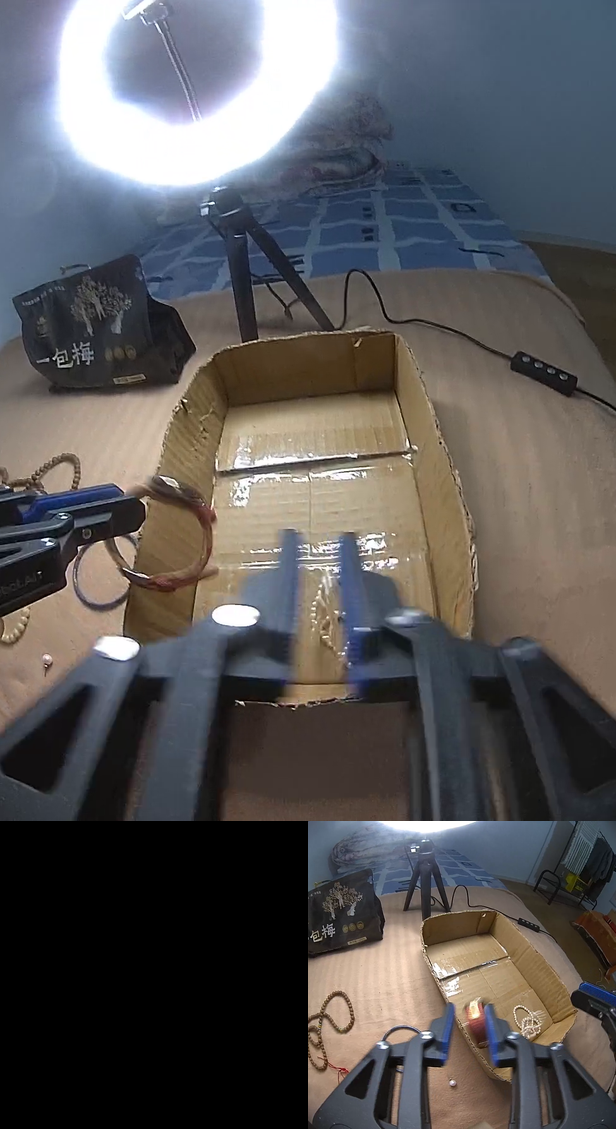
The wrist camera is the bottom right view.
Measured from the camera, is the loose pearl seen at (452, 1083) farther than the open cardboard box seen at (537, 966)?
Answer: nope
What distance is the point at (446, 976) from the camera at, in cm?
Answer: 24.1 cm
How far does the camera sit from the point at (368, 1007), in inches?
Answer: 7.7 in
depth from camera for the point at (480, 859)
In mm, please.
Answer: 1275 mm
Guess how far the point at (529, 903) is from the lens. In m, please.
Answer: 1.282 m
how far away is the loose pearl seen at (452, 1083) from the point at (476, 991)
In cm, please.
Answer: 15.0 cm
